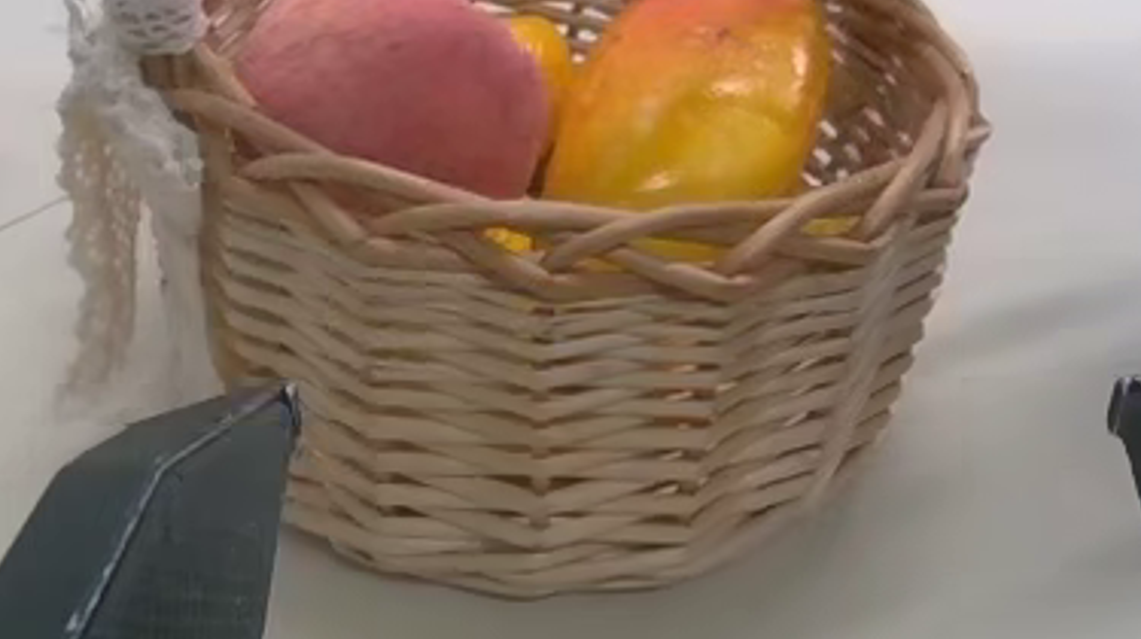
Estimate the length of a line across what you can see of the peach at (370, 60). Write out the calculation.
Actual span ~ 6.5 cm
Opposite edges: (252, 26), (547, 112)
Span in the image = sqrt((547 - 252)**2 + (112 - 26)**2) = 307 px
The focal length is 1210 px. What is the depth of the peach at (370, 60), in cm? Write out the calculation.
Depth = focal length * actual span / span in the image = 1210 * 6.5 / 307 = 25.6 cm
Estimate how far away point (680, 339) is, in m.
0.227
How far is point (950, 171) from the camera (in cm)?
25.4
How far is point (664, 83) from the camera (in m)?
0.270
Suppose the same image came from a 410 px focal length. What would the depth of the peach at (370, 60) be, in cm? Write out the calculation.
Depth = focal length * actual span / span in the image = 410 * 6.5 / 307 = 8.7 cm
